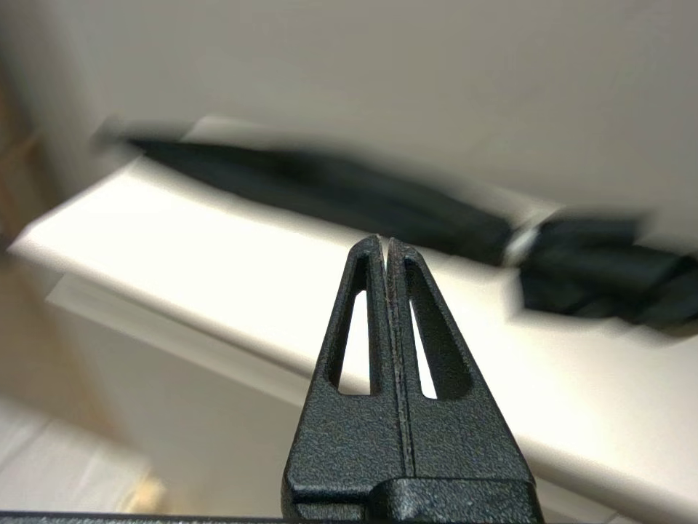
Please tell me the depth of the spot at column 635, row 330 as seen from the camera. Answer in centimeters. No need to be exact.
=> 35 cm.
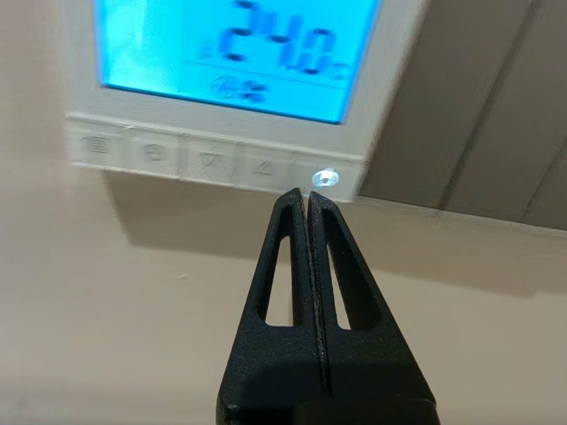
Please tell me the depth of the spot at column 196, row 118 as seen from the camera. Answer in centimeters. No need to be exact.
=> 11 cm.
